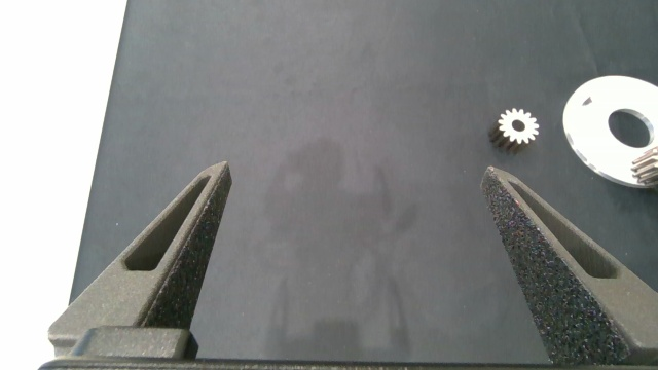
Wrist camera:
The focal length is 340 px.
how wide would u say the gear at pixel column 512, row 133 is 3.9cm
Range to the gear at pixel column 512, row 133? 35.3cm
